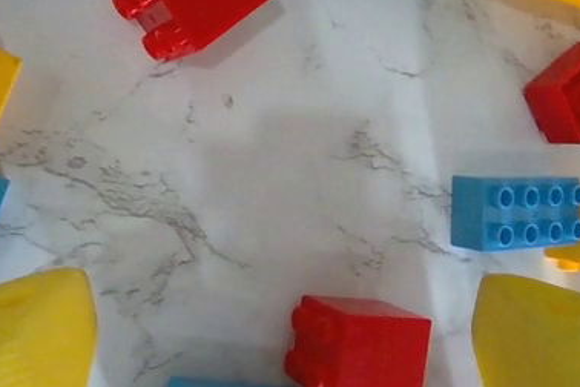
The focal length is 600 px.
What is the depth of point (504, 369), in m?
0.083
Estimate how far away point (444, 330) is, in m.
0.265
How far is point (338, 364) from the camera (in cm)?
20.3
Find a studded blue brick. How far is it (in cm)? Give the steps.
Position in the image: (500, 214)
Edges: (518, 248), (519, 179)
Size in pixels = sqrt((519 - 518)^2 + (248 - 179)^2) = 69 px
Actual size ≈ 3.0 cm
Depth = focal length * actual size / size in pixels = 600 * 3.0 / 69 = 26.1 cm
